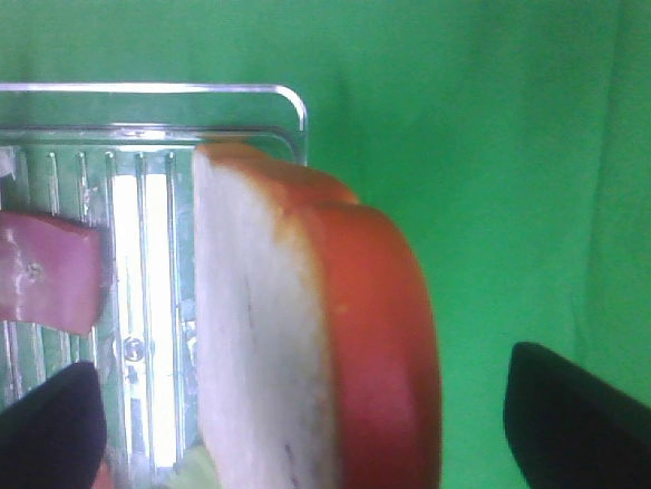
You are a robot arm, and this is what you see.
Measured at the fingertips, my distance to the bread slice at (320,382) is 3.8 centimetres.
